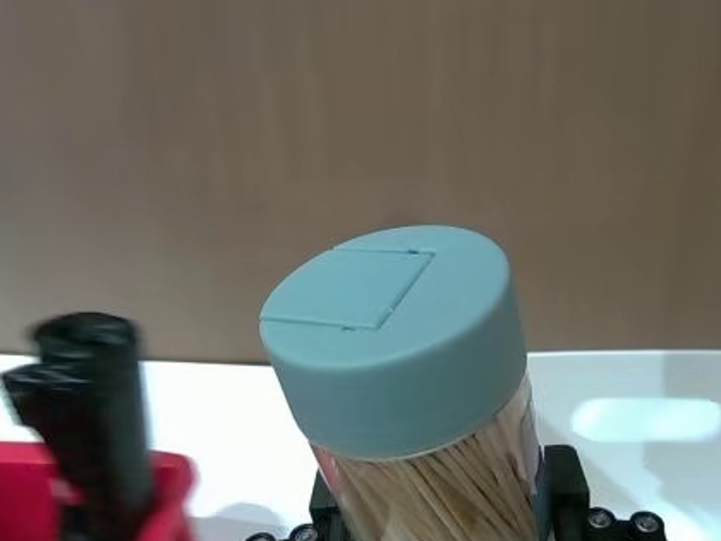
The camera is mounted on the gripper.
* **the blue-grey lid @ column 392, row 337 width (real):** 4.2cm
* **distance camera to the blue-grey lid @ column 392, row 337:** 10.8cm
